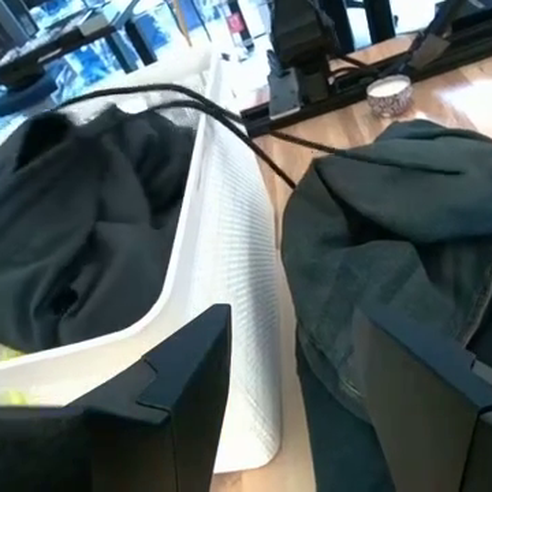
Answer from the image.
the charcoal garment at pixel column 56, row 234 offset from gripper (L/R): left: 0.171 meters
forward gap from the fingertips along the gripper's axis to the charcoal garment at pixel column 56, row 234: 0.247 meters
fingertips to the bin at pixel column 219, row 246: 0.205 meters
